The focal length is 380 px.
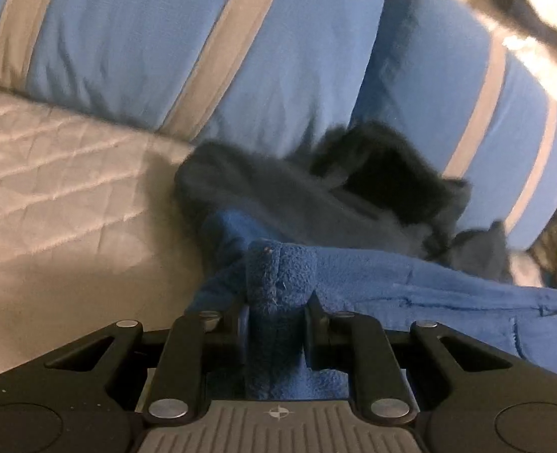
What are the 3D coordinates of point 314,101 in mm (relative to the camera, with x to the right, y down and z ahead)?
(40, -137, 395)

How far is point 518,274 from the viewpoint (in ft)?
2.04

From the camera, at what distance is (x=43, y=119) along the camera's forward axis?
30.2cm

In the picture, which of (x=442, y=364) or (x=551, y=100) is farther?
(x=551, y=100)

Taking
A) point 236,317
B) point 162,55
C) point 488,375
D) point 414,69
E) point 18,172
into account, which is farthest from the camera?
point 414,69

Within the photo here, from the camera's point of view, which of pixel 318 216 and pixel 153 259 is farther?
pixel 318 216

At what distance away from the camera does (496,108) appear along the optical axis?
0.48 m

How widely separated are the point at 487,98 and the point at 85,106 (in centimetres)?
53.2

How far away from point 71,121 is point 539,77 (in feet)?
2.70

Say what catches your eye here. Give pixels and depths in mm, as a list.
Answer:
- blue striped pillows [179, 2]: 291 mm
- white quilted bed [28, 188]: 249 mm

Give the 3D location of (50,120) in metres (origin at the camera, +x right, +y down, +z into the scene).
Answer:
(-0.223, -0.101, 0.305)

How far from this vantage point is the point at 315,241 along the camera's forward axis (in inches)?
12.68

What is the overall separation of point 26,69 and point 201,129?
7.63 inches

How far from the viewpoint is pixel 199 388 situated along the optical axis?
6.6 centimetres

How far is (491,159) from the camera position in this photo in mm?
523

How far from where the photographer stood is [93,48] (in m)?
0.28

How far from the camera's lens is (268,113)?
0.38 meters

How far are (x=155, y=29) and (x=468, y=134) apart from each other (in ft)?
1.45
